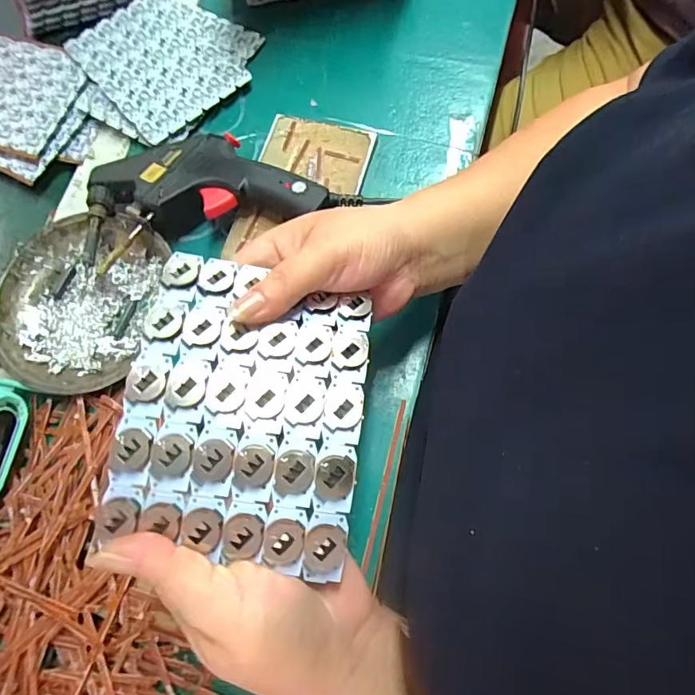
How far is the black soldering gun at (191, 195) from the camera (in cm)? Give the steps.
Endpoints: (101, 265), (333, 198)
Physical size ~ 18.8 cm
Size in pixels = sqrt((333 - 101)**2 + (265 - 198)**2) = 241 px
Focal length ~ 470 px
Depth = focal length * physical size / size in pixels = 470 * 18.8 / 241 = 36.7 cm
